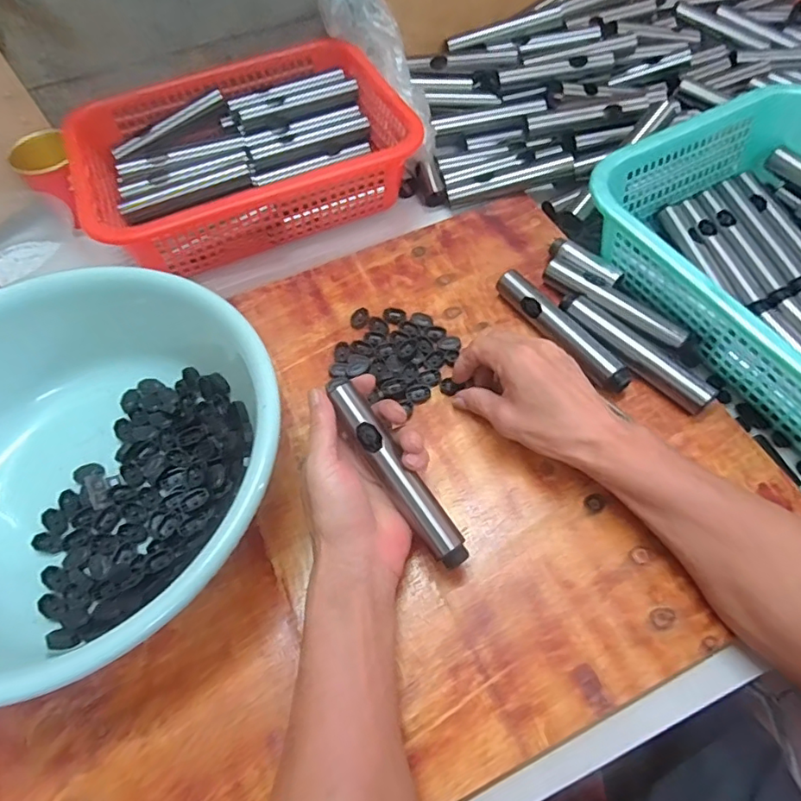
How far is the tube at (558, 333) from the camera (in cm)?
49.0
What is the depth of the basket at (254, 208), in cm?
58.5
